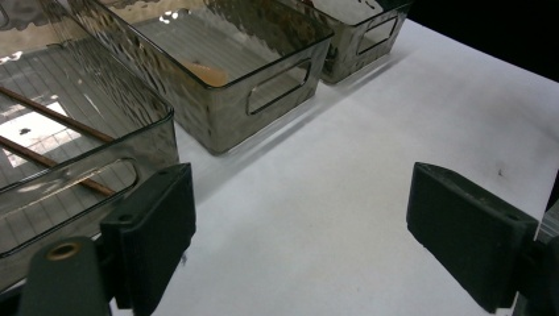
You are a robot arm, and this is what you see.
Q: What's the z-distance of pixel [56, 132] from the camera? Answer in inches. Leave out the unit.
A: 10
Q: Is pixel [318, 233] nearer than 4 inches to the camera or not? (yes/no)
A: no
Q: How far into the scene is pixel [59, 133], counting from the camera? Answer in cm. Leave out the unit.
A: 25
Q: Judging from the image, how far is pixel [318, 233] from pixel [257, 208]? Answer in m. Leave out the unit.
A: 0.05
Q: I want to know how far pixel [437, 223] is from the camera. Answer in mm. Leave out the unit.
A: 85
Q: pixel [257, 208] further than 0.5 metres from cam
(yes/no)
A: no
